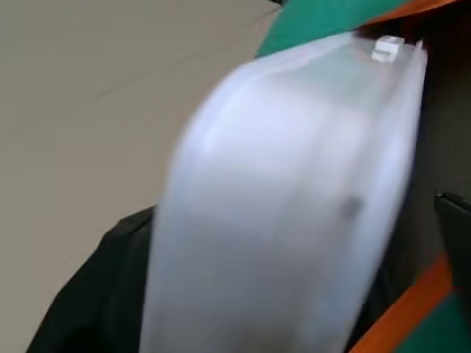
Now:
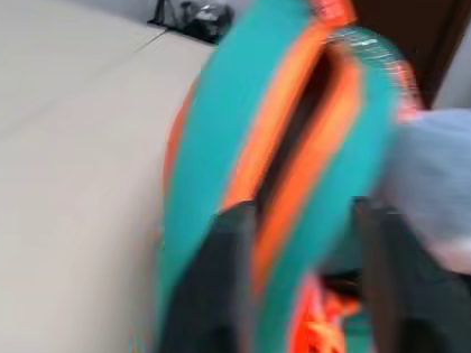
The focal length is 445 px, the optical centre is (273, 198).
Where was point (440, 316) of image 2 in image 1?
on the gripper
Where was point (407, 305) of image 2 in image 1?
on the gripper
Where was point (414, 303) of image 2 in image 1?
on the gripper
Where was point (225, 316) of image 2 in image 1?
on the gripper
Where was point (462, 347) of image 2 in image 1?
on the gripper
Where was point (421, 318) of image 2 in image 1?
on the gripper
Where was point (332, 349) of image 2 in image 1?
out of view
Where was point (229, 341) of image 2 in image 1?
on the gripper
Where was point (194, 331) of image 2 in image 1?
on the gripper
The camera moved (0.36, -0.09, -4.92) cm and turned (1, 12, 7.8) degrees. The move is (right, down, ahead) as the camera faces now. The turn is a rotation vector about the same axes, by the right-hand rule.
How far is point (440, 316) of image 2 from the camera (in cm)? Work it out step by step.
Same point in image 1: it moves with the camera, so can't triangulate
Estimated depth ≈ 7.9 cm
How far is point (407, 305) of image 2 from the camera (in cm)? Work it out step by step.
Same point in image 1: it moves with the camera, so can't triangulate
Estimated depth ≈ 8.2 cm
